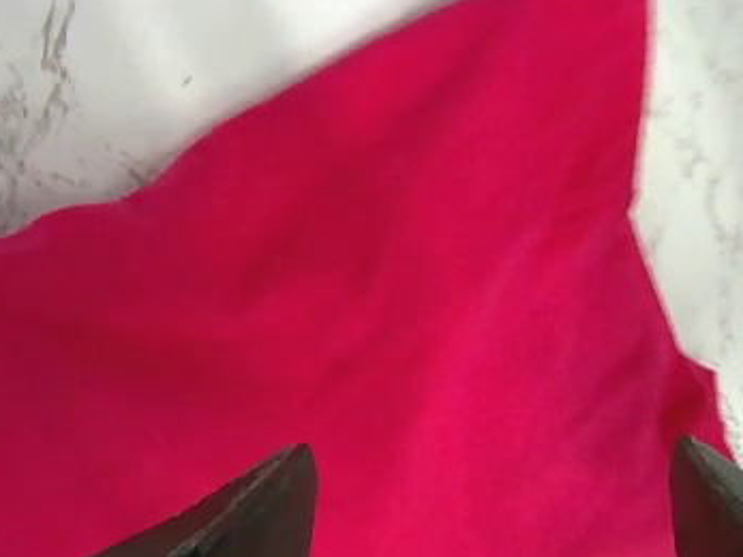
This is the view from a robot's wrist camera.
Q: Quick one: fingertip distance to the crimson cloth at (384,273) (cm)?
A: 10.2
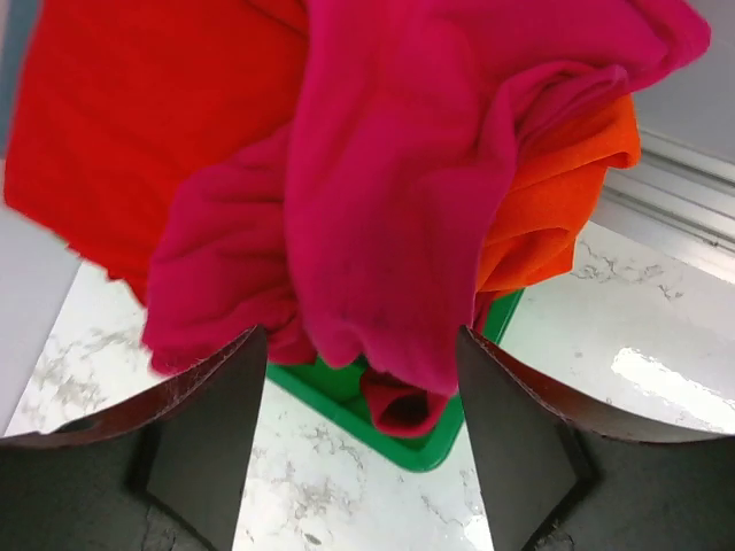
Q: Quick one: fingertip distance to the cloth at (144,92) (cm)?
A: 18.6
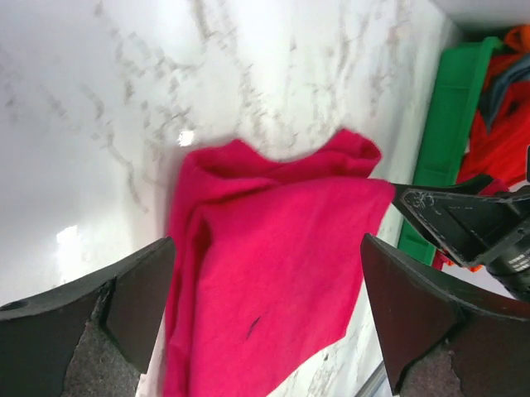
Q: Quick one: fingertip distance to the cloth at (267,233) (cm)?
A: 6.0
